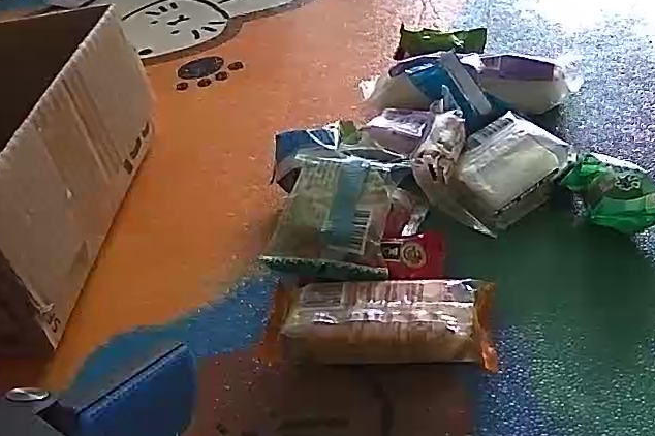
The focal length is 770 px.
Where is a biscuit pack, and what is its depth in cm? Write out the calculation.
Pixel: (382, 321)
Opposite edges: (270, 316), (488, 326)
Apparent size = sqrt((488 - 270)^2 + (326 - 316)^2) = 218 px
True size: about 10.1 cm
Depth = focal length * true size / apparent size = 770 * 10.1 / 218 = 35.7 cm
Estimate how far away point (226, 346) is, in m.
0.355
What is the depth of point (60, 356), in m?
0.355
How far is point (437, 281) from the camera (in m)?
0.345
